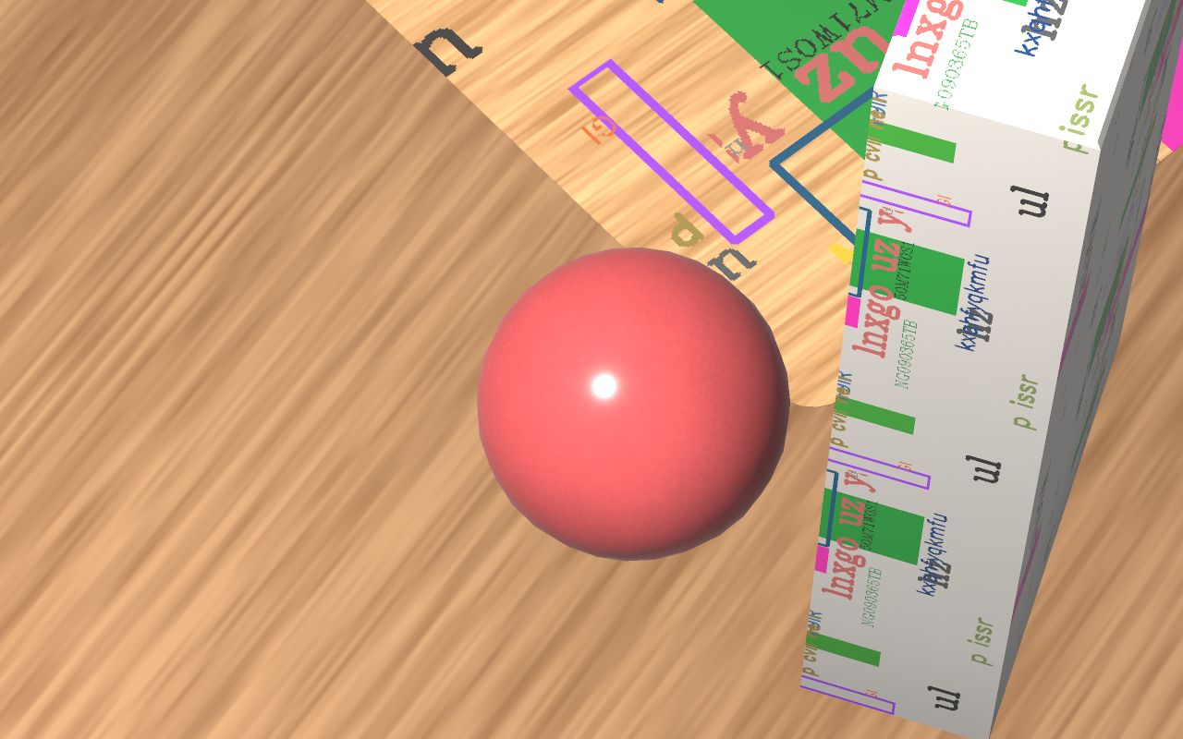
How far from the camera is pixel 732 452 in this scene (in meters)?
0.913

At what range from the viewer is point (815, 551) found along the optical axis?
95.1 centimetres

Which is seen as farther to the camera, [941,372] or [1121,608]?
[1121,608]

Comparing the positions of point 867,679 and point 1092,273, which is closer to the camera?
point 1092,273

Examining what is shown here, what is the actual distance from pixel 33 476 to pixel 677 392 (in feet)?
0.425

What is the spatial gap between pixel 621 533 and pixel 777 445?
0.033m

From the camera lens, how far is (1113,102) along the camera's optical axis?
775 millimetres

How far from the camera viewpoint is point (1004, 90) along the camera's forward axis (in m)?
0.776

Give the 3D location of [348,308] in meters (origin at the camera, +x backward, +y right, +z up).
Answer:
(-0.977, -0.046, 0.011)

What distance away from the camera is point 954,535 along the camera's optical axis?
874 mm

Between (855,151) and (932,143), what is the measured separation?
0.709ft

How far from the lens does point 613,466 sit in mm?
908

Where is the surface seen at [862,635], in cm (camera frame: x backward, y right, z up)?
(-91.2, 4.8, -4.7)

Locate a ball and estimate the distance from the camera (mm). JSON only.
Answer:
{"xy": [633, 404], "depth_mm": 905}

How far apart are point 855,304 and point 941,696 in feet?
0.390

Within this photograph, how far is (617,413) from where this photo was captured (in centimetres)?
90.6

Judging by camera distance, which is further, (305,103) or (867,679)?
(305,103)

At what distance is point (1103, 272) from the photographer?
2.835 ft
